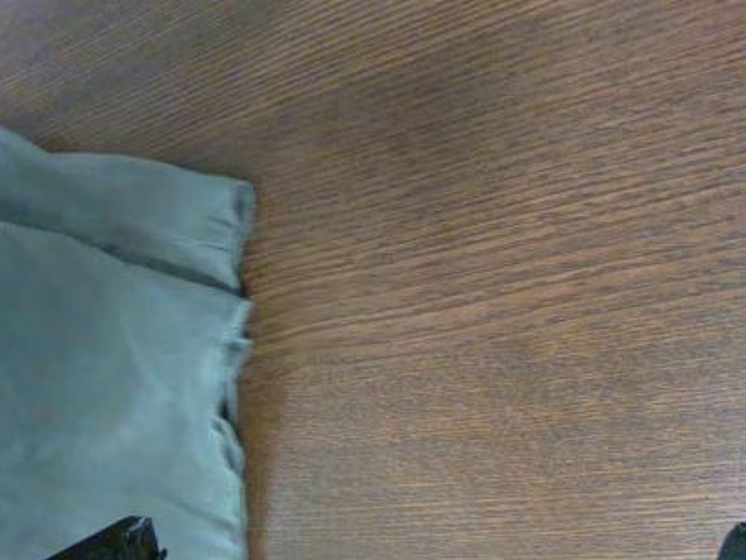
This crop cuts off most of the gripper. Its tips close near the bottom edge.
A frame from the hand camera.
Question: how far is the hand from the grey-green garment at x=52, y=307 at the finger tips
Answer: Approx. 26.1 cm.

